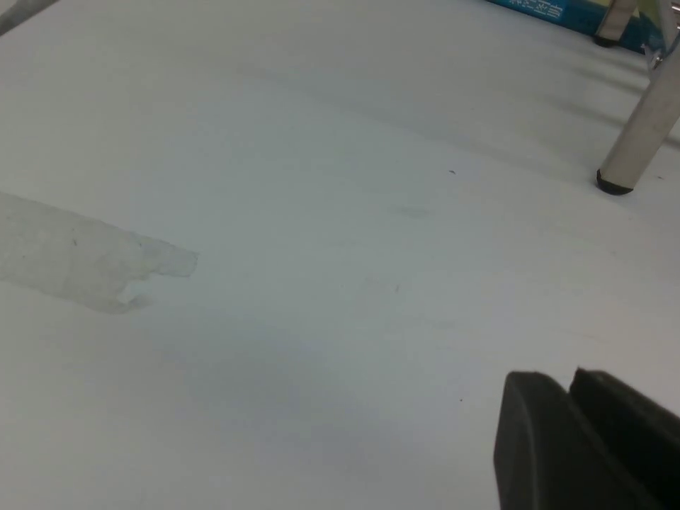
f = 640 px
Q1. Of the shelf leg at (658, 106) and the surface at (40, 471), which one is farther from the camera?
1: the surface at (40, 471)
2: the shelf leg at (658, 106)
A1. 2

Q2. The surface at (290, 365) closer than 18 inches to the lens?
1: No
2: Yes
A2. 2

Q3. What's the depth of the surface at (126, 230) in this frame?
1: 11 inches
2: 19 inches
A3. 1

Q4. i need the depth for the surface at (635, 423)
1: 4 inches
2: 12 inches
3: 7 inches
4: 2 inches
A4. 1

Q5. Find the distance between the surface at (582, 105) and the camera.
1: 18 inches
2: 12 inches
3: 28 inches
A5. 1

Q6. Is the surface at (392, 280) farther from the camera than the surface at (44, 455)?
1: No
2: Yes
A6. 2

